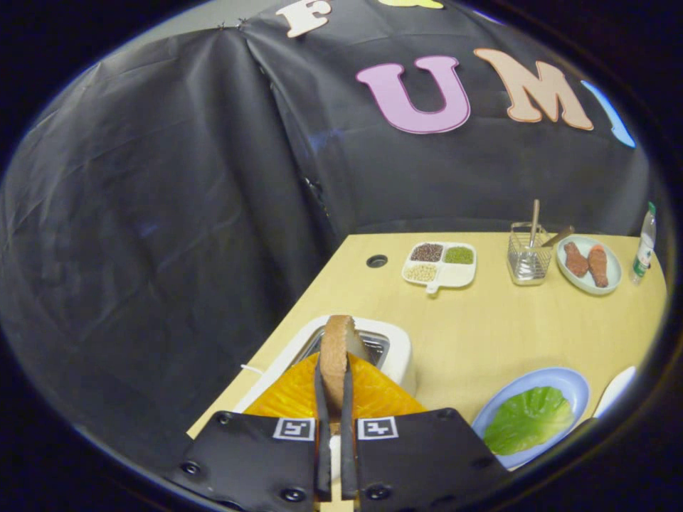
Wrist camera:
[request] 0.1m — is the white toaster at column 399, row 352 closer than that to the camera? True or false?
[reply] False
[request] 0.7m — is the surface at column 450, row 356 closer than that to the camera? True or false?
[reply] True
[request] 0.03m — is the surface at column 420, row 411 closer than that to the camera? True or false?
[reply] False
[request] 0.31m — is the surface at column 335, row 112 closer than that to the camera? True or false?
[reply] False
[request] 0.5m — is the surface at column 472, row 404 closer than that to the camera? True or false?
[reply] True
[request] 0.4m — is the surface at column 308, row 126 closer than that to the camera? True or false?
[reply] False
